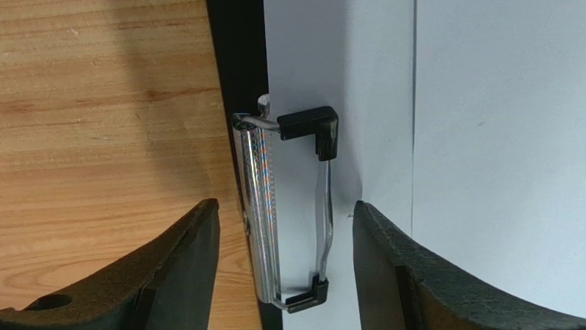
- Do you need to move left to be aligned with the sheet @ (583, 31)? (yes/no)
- no
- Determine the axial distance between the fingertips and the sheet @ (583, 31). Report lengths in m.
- 0.016 m
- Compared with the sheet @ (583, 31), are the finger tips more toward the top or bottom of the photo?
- bottom
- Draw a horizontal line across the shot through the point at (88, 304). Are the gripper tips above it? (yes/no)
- yes
